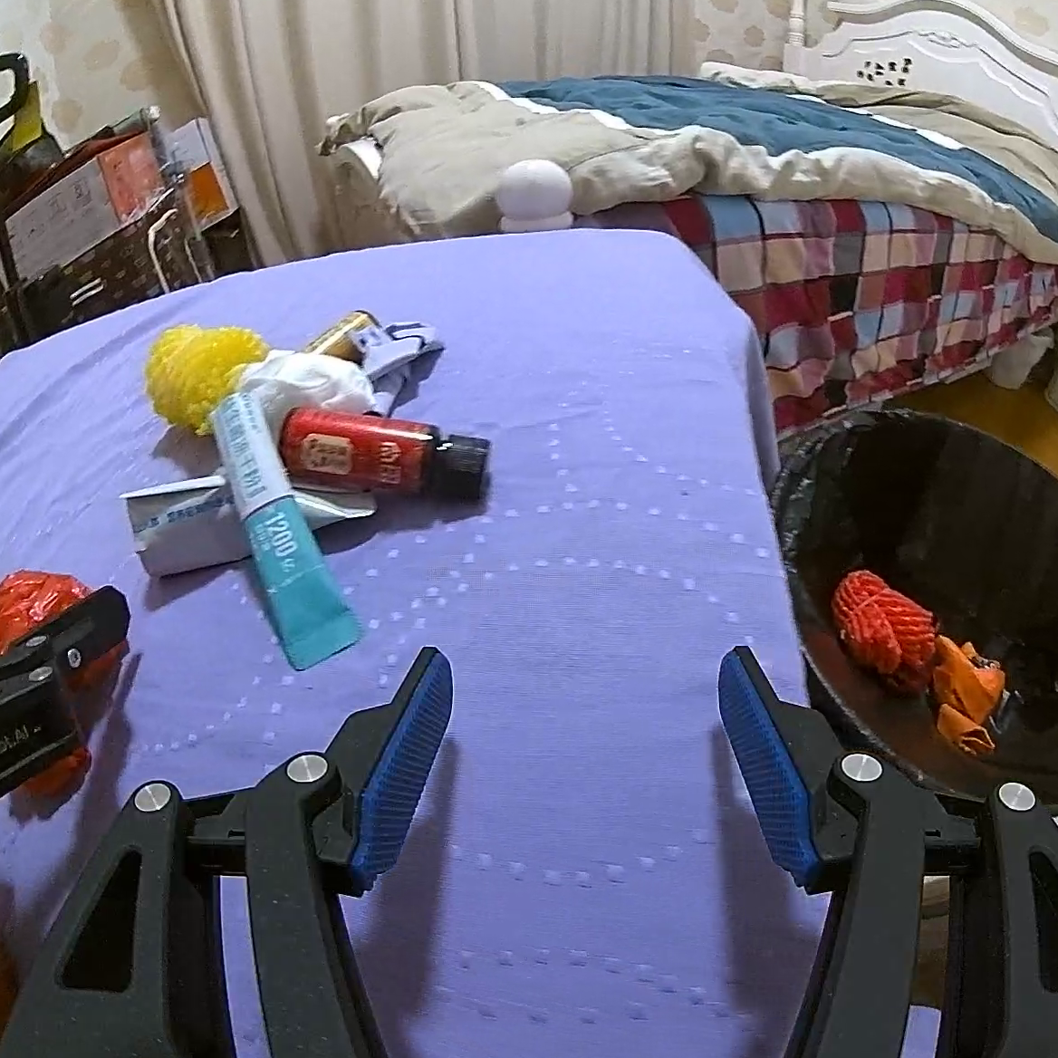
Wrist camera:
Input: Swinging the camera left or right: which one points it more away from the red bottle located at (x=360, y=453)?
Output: right
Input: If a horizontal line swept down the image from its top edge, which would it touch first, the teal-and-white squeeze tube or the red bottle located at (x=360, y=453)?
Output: the red bottle
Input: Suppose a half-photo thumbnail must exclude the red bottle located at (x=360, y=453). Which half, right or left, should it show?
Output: right
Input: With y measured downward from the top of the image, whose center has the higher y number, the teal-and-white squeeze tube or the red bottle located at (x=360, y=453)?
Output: the teal-and-white squeeze tube
